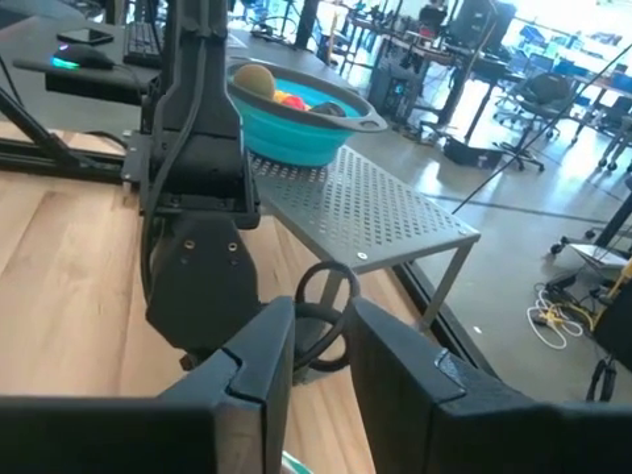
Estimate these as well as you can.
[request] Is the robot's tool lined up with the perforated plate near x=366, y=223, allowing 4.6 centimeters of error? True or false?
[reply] False
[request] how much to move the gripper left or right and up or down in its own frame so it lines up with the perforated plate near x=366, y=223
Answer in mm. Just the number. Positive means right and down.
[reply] 70, 86
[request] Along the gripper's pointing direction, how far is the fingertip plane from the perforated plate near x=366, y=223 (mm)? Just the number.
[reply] 329
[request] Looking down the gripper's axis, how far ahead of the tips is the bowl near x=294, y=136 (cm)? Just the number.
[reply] 38.7
